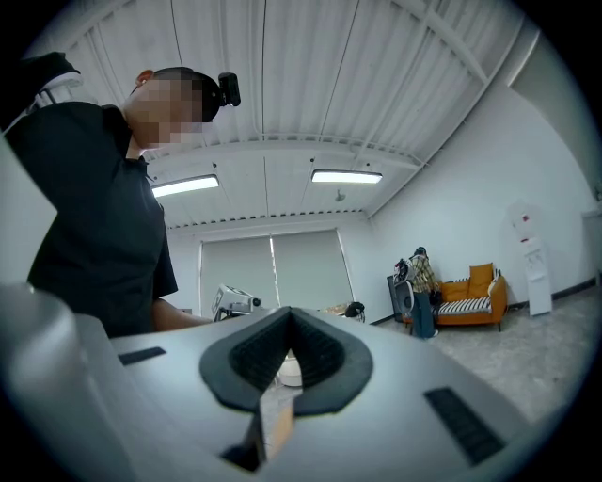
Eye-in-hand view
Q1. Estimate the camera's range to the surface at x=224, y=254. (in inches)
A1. The camera is separated from the surface at x=224, y=254 by 128.8 inches.

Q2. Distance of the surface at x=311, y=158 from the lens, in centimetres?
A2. From the lens, the surface at x=311, y=158 is about 198.9 centimetres away.

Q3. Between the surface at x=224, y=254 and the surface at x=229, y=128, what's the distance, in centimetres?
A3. From the surface at x=224, y=254 to the surface at x=229, y=128 it is 271.2 centimetres.

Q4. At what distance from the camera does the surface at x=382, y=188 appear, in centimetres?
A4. The camera is separated from the surface at x=382, y=188 by 290.0 centimetres.

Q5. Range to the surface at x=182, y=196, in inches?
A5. The surface at x=182, y=196 sits 85.9 inches from the camera.

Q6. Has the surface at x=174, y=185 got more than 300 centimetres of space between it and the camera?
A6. No.

